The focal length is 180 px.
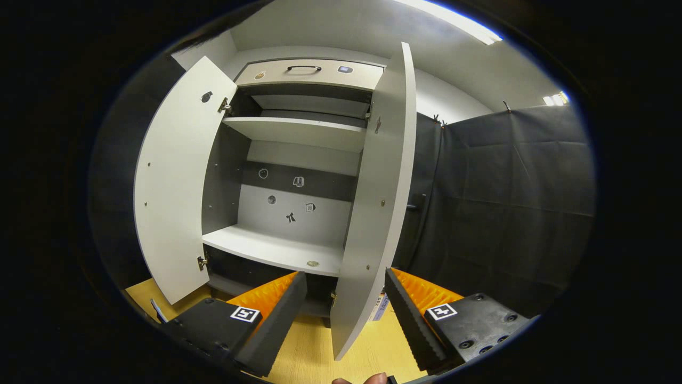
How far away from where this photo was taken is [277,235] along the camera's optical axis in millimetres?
684

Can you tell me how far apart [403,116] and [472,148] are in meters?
1.021

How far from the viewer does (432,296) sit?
8.2 centimetres

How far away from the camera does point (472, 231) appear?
0.736 metres

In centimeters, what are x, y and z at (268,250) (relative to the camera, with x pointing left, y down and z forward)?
(24.4, 20.7, 50.5)

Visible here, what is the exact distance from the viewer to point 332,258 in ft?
1.857

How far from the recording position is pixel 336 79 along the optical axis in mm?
418

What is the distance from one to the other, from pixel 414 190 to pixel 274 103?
1012 mm

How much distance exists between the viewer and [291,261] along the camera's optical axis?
0.470m

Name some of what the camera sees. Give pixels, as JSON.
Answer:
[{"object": "handle", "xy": [304, 68]}]

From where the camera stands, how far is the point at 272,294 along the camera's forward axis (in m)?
0.098

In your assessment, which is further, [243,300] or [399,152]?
[399,152]

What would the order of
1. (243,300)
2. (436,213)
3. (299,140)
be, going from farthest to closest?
(436,213) > (299,140) > (243,300)

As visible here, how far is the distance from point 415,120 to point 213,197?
625 millimetres

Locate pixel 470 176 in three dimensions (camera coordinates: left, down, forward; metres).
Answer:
(-0.782, -0.134, 0.822)

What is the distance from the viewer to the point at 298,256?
0.517 meters

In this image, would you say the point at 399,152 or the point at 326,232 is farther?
the point at 326,232

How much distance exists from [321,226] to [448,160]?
98.5 cm
